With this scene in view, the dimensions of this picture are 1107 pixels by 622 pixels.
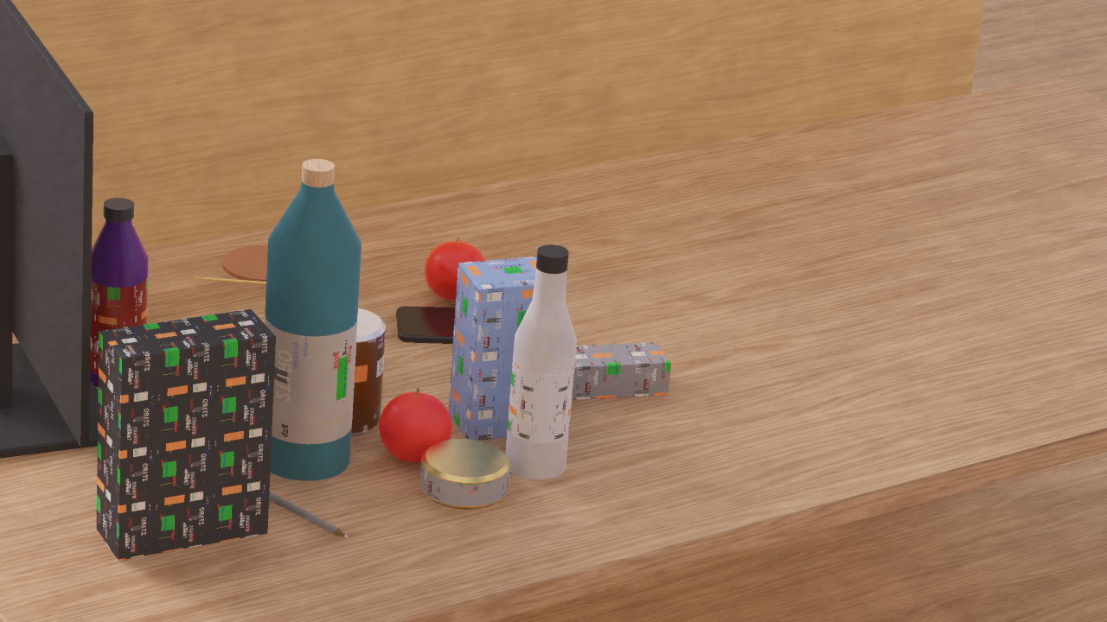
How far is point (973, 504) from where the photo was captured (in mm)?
4567

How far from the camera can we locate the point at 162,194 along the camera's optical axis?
3.648 meters

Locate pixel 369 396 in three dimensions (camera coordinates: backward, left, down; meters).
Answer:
(-3.084, 0.181, 0.085)

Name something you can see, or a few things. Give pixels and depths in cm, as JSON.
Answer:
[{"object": "pen", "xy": [305, 515], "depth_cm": 293.6}]

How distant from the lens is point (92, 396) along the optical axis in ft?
10.204

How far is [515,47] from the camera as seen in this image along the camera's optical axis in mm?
3851

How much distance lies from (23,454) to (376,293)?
1.723ft

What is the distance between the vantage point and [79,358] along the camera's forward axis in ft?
9.233

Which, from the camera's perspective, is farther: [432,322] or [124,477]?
[432,322]

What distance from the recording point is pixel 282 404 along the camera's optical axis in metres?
2.978

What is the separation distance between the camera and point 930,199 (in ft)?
12.295

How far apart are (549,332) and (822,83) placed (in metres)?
1.277

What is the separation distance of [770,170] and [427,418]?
902 mm

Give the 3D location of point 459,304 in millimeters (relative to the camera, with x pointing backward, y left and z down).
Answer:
(-3092, 93, -6)

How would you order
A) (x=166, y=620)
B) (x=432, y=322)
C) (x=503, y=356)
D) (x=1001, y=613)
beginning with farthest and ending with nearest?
(x=1001, y=613), (x=432, y=322), (x=503, y=356), (x=166, y=620)

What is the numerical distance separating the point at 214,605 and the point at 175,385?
19.9cm

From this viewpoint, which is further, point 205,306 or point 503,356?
point 205,306

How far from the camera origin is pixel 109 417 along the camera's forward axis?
9.224ft
